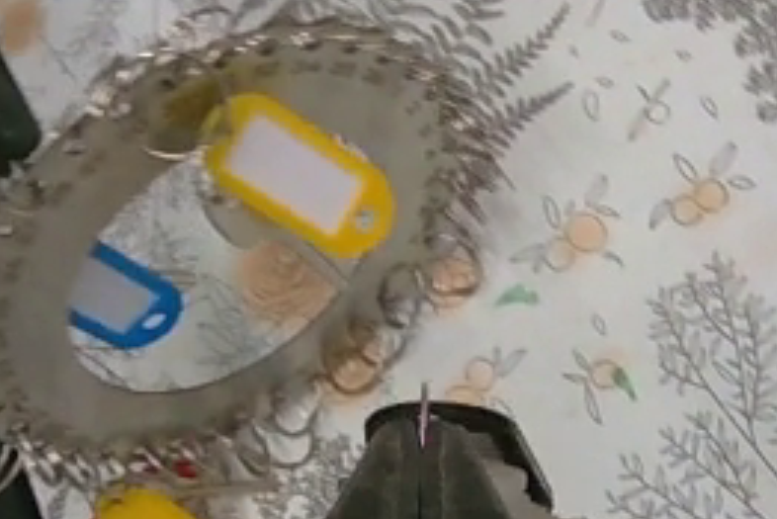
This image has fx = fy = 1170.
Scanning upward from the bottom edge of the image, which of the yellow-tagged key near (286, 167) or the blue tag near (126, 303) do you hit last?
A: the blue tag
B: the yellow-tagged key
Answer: B
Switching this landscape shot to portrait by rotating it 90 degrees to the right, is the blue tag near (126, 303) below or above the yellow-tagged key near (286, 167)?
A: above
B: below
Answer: A
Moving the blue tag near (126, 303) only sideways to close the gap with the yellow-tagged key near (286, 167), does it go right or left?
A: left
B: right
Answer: B
